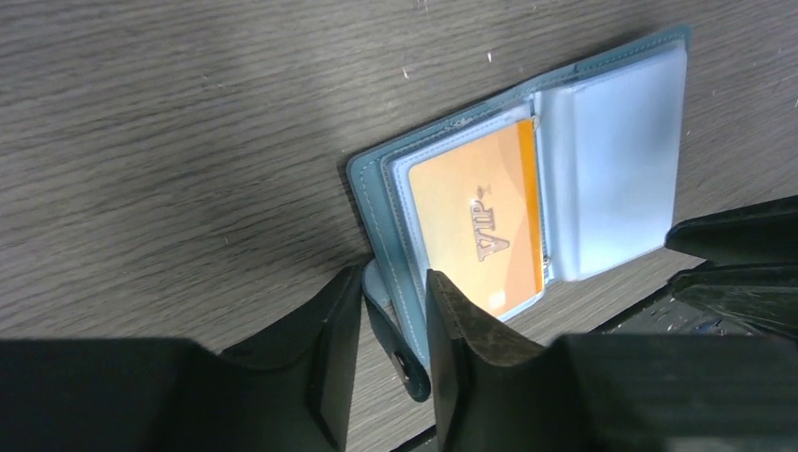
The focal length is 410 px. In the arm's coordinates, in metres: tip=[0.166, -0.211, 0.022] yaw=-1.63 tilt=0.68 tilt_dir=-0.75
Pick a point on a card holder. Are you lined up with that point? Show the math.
Card holder: pixel (602, 104)
Where the gripper would land if it went straight down: (384, 271)
Gap right in the picture: about 0.088 m
Gap up in the picture: about 0.059 m
Picture right, in the arm's axes = (cos(yaw), sin(yaw)) = (cos(-1.63), sin(-1.63)) = (-0.059, -0.998)
Picture up, in the arm's axes = (-sin(yaw), cos(yaw)) = (0.998, -0.059)
Move = gap right * picture right + gap up * picture up = 0.088 * (-0.059, -0.998) + 0.059 * (0.998, -0.059) = (0.054, -0.091) m
Target = tip + move = (0.166, -0.211) + (0.054, -0.091) = (0.220, -0.302) m
Distance to move = sqrt(0.054^2 + (-0.091)^2) = 0.106 m
Lined up (within 0.02 m)? 0.106 >= 0.02, so no
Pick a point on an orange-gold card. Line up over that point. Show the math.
Orange-gold card: pixel (474, 184)
Where the gripper would land if it went straight down: (384, 271)
Gap right in the picture: about 0.035 m
Gap up in the picture: about 0.031 m
Picture right, in the arm's axes = (cos(yaw), sin(yaw)) = (cos(-1.63), sin(-1.63)) = (-0.059, -0.998)
Picture up, in the arm's axes = (-sin(yaw), cos(yaw)) = (0.998, -0.059)
Move = gap right * picture right + gap up * picture up = 0.035 * (-0.059, -0.998) + 0.031 * (0.998, -0.059) = (0.029, -0.037) m
Target = tip + move = (0.166, -0.211) + (0.029, -0.037) = (0.195, -0.248) m
Distance to move = sqrt(0.029^2 + (-0.037)^2) = 0.047 m
Lined up before the move (within 0.02 m)? 0.047 >= 0.02, so no
